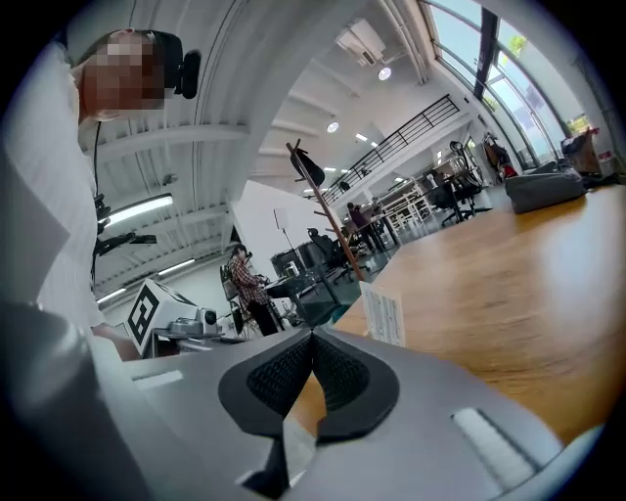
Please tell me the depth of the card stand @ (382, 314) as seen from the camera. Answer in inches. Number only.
6.0

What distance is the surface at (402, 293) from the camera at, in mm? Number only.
364

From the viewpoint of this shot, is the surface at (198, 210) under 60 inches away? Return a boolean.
False

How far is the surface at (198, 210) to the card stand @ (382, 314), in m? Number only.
3.526

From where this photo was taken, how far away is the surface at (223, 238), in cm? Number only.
380.0

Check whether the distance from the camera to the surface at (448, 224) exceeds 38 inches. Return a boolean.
True

